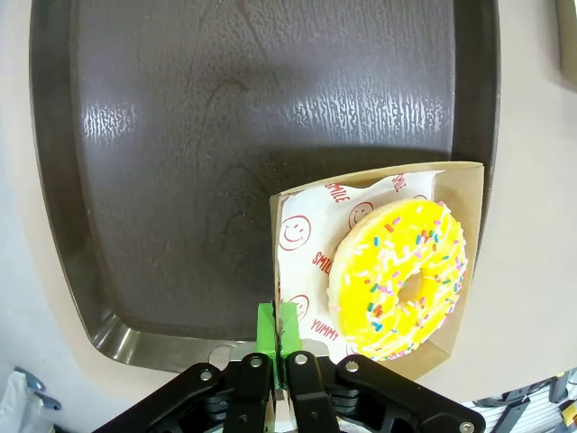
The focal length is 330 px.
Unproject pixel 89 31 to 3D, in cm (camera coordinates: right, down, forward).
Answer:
(-13.1, -12.5, 16.1)

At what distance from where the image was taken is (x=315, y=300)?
0.159 meters

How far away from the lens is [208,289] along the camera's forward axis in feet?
0.745

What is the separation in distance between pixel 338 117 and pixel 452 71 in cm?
7.9

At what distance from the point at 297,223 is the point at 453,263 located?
101mm

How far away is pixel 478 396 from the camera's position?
0.924 feet

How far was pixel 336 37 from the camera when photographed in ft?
0.539

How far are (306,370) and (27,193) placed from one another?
0.258 m

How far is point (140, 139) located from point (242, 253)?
0.101 m

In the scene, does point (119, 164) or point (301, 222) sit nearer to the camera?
point (301, 222)

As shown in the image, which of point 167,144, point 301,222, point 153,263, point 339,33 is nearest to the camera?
point 301,222

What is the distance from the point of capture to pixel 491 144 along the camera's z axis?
159 mm

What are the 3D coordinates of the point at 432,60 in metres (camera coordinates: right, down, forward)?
(0.087, -0.096, 0.167)

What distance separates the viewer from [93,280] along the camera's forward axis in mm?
222

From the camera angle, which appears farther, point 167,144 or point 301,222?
point 167,144

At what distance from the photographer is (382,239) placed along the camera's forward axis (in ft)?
0.487

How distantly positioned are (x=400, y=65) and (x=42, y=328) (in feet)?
1.304

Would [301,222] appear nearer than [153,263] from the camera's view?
Yes

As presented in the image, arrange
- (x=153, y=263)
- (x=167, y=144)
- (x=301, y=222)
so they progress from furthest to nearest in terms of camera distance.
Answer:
(x=153, y=263), (x=167, y=144), (x=301, y=222)

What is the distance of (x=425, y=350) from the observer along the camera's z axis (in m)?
0.202

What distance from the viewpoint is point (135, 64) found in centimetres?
17.1

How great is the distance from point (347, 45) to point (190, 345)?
9.55 inches

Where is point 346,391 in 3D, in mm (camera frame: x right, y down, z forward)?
(18, 53, 90)
